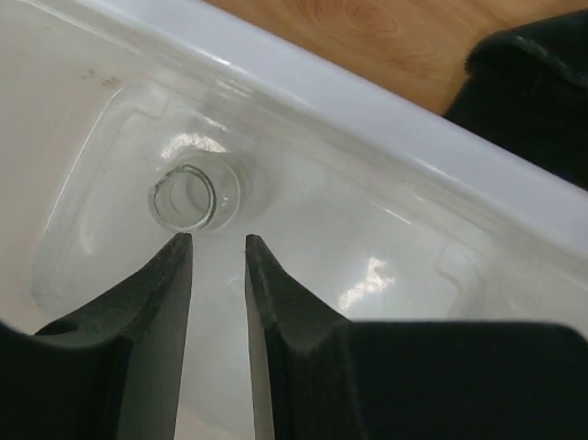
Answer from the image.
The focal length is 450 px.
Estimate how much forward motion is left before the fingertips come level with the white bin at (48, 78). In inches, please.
4.6 inches.
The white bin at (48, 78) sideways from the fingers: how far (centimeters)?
Left: 9.5 centimeters.
